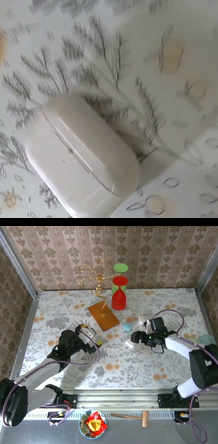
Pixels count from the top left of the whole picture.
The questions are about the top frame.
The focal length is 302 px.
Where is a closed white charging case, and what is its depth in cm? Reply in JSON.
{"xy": [82, 157], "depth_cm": 13.1}
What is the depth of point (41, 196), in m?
0.17
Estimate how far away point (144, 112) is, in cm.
13.8
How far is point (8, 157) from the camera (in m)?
0.19
